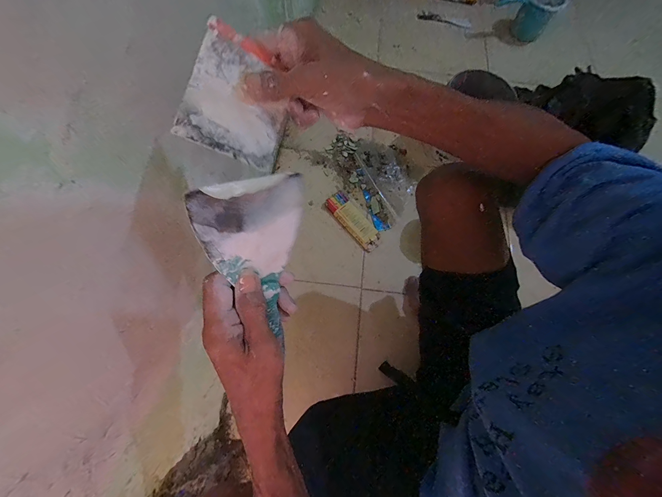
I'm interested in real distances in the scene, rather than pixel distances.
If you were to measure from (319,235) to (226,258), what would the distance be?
1.803 ft

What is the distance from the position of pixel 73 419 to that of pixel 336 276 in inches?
21.74

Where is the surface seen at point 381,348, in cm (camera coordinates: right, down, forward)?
(11.9, 23.6, 67.4)

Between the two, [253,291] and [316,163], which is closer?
[253,291]

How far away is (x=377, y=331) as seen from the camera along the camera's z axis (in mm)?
691

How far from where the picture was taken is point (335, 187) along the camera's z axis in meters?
0.814

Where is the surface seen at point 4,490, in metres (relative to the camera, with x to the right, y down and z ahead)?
(-0.214, 0.158, 0.187)

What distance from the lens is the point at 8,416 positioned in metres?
0.187

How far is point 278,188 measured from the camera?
231 millimetres

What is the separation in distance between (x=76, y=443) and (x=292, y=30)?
389 mm

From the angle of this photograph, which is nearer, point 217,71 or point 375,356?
point 217,71

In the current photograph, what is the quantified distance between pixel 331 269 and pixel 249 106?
531 millimetres

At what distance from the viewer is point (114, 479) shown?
0.981 feet

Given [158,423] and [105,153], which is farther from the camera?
[158,423]

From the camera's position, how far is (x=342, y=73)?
23.7cm

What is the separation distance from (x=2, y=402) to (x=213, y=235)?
0.545ft

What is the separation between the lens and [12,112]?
0.170 m

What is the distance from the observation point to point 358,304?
712mm

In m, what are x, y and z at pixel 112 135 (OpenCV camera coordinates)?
(-0.185, -0.096, 0.243)

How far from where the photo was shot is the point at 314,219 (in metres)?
0.781

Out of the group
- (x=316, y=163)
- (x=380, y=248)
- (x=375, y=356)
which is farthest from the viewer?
(x=316, y=163)

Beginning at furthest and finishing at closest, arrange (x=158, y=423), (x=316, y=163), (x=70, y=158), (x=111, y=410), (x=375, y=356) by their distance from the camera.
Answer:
(x=316, y=163)
(x=375, y=356)
(x=158, y=423)
(x=111, y=410)
(x=70, y=158)

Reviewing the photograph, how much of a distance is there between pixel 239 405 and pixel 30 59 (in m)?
0.271
